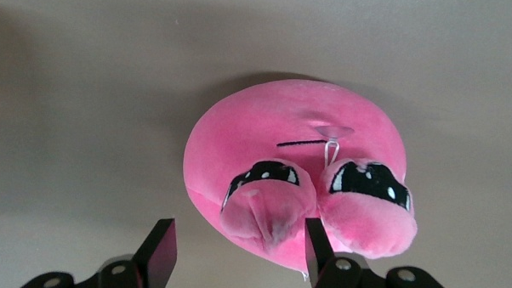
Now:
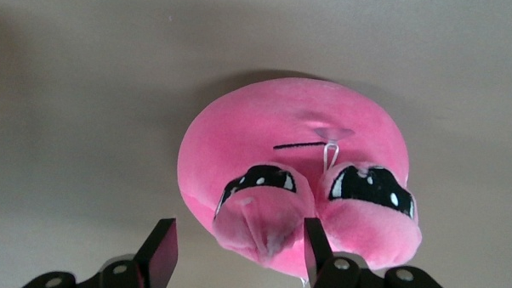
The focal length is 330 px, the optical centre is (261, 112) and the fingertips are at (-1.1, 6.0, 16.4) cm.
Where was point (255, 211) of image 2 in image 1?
[260, 203]
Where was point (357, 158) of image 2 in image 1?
[356, 155]
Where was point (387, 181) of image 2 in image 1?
[384, 176]
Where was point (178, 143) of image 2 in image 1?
[183, 142]
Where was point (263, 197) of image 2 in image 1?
[268, 189]
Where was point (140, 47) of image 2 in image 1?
[147, 49]
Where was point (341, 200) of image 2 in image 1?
[341, 193]
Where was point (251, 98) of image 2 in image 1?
[255, 98]
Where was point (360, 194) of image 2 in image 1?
[359, 187]
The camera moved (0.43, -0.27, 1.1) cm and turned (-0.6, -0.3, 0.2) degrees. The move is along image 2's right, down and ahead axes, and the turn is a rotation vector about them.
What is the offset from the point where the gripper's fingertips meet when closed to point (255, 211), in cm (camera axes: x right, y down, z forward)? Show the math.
Same point in image 1: (260, 203)
Lens distortion: small
Corrected for the turn = (260, 203) rotated by (0.6, 0.3, -0.2) degrees = (262, 199)
Shift in y = 199 - 211 = -12 px
Pixels from centre = 199 - 112 = 87 px
Depth = (focal length * move down - pixels from centre * move ahead) / shift = (330 * (-0.27) - 87 * 1.1) / (-12) = (-89.1 - 95.7) / (-12) = -184.8 / (-12) = 15.4 cm
Right of the camera = (x - centre x) * depth / focal length = (255 - 261) * 15.4 / 330 = -0.3 cm
Down from the camera = (y - centre y) * depth / focal length = (211 - 112) * 15.4 / 330 = 4.6 cm
From the fingertips = (right, down, depth) - fingertips = (-0.3, 4.6, 15.4) - (-1.1, 6.0, 16.4) = (0.8, -1.4, -1.0) cm
Would the fingertips close on that exact spot? maybe
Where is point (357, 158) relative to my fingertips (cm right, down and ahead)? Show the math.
Same point in image 1: (356, 155)
Lens distortion: small
Corrected for the turn = (356, 155) rotated by (0.6, 0.3, -0.2) degrees = (358, 151)
Shift in y = 151 - 158 = -7 px, too small to triangulate
Depth: about 21.1 cm
Right of the camera = (x - centre x) * depth / focal length = (357 - 261) * 21.1 / 330 = 6.1 cm
Down from the camera = (y - centre y) * depth / focal length = (158 - 112) * 21.1 / 330 = 2.9 cm
From the fingertips = (right, down, depth) - fingertips = (6.1, 2.9, 21.1) - (-1.1, 6.0, 16.4) = (7.2, -3.1, 4.7) cm
Would the fingertips close on that exact spot? no
